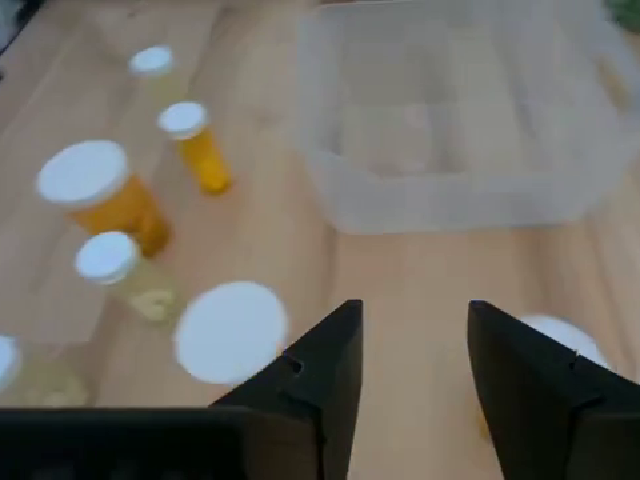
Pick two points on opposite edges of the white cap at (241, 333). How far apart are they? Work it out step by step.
Physical span ≈ 4.6 cm
Endpoints: (175, 333), (286, 333)
Span in pixels = 286 - 175 = 111 px
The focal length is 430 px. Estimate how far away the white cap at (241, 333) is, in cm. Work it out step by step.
Depth = focal length · physical span / span in pixels = 430 · 4.6 / 111 = 17.8 cm
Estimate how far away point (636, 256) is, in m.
0.268
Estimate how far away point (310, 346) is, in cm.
7.8
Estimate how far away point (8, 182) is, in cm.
31.7
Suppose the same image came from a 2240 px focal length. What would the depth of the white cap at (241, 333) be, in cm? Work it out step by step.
Depth = focal length · physical span / span in pixels = 2240 · 4.6 / 111 = 92.8 cm
